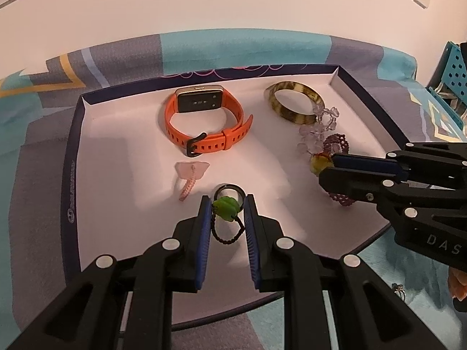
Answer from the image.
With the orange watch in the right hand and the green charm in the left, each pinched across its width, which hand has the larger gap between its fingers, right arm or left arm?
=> Right arm
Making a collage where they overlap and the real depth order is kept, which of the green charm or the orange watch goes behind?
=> The orange watch
